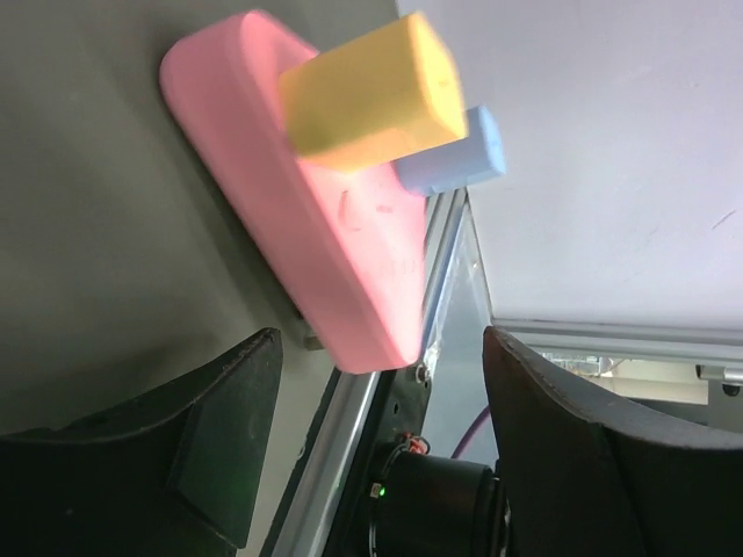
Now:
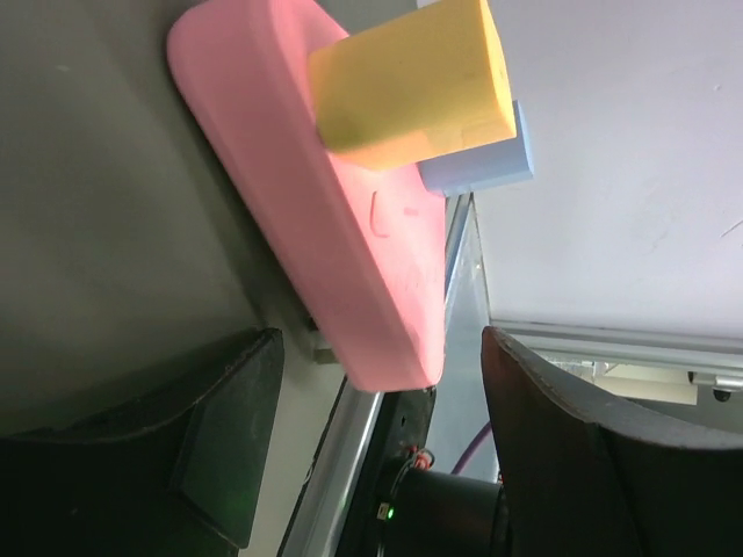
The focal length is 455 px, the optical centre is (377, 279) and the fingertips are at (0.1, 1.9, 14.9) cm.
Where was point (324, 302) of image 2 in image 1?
[305, 291]
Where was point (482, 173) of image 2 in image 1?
[450, 172]
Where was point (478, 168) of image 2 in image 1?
[446, 168]
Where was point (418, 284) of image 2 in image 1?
[394, 274]
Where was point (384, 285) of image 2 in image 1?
[357, 273]
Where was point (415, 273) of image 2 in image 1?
[390, 263]
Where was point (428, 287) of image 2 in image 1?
[405, 276]
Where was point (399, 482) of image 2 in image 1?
[391, 463]
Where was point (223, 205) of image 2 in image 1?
[213, 208]
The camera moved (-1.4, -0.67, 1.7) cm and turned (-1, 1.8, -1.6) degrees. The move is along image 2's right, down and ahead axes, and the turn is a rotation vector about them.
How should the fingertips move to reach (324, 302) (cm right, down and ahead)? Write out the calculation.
In image 1: (305, 291)
Lens distortion: small
Without the rotation = (305, 291) rotated by (1, -1.8, 1.6) degrees = (290, 281)
Shift in x = 290 - 324 = -34 px
Pixels from centre = 290 - 377 = -87 px
Depth = (focal length * move right - pixels from centre * move ahead) / shift = (455 * (-1.4) - (-87) * 1.7) / (-34) = (-637 - (-147.9)) / (-34) = -489.1 / (-34) = 14.4 cm
Right of the camera = (x - centre x) * depth / focal length = (324 - 377) * 14.4 / 455 = -1.7 cm
Down from the camera = (y - centre y) * depth / focal length = (302 - 279) * 14.4 / 455 = 0.7 cm
From the fingertips = (right, down, depth) - fingertips = (-1.7, 0.7, 14.4) - (0.1, 1.9, 14.9) = (-1.8, -1.2, -0.5) cm
Between the fingers? maybe
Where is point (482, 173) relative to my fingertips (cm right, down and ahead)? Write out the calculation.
In image 1: (450, 172)
Lens distortion: small
Without the rotation = (450, 172) rotated by (1, -1.8, 1.6) degrees = (439, 166)
Shift in x = 439 - 482 = -43 px
Pixels from centre = 439 - 377 = 62 px
Depth = (focal length * move right - pixels from centre * move ahead) / shift = (455 * (-1.4) - 62 * 1.7) / (-43) = (-637 - 105.4) / (-43) = -742.4 / (-43) = 17.3 cm
Right of the camera = (x - centre x) * depth / focal length = (482 - 377) * 17.3 / 455 = 4.0 cm
Down from the camera = (y - centre y) * depth / focal length = (173 - 279) * 17.3 / 455 = -4.0 cm
From the fingertips = (right, down, depth) - fingertips = (4.0, -4.0, 17.3) - (0.1, 1.9, 14.9) = (3.9, -5.9, 2.4) cm
Between the fingers? no
